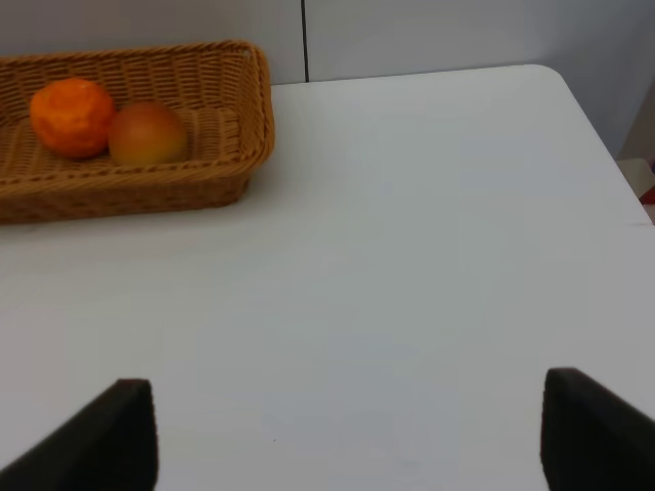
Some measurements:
1. How much farther from the camera is the surface at (x=456, y=160) than the surface at (x=114, y=382), in cm? Format: JSON
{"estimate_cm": 15.6}
2. In this picture, how far from the camera is the surface at (x=258, y=307), in cm? Format: JSON
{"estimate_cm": 47.6}
3. the camera and the tan basket located at (x=204, y=185) less than 40 cm apart? Format: JSON
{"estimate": false}
